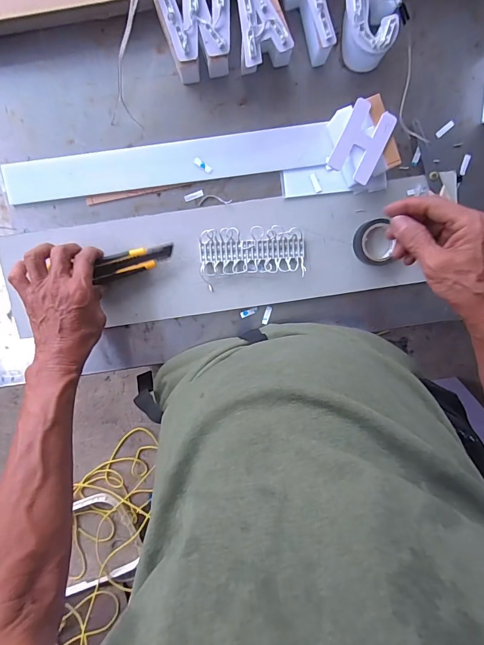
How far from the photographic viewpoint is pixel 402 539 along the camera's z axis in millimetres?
197

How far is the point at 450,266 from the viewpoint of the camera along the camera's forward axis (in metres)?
0.323

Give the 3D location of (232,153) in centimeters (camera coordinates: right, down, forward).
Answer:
(-1.2, -21.4, 45.9)

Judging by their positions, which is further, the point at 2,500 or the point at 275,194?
the point at 275,194

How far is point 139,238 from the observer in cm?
46.8

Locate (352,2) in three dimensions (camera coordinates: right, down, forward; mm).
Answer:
(122, -353, 401)

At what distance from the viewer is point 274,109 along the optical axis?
46.1 cm

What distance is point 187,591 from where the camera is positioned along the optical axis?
0.201m

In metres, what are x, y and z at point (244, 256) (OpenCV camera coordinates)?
(0.003, -0.088, 0.479)

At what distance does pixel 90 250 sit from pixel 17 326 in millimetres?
170

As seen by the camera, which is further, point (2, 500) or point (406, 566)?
point (2, 500)

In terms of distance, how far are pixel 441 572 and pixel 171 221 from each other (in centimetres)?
43.1

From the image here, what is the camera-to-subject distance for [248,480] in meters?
0.262

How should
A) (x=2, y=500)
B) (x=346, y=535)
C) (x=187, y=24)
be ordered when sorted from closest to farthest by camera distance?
(x=346, y=535), (x=2, y=500), (x=187, y=24)

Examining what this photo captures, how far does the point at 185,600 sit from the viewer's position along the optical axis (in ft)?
0.648

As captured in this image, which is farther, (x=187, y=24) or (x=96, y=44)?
(x=96, y=44)

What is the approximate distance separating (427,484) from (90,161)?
49.6cm

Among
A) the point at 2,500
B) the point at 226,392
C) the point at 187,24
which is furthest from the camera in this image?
the point at 187,24

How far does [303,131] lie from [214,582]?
1.529 ft

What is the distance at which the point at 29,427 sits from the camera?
1.206 ft

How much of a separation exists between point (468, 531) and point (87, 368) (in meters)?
0.462

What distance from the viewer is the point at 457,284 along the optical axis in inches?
12.75

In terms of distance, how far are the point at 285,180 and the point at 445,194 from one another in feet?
0.694
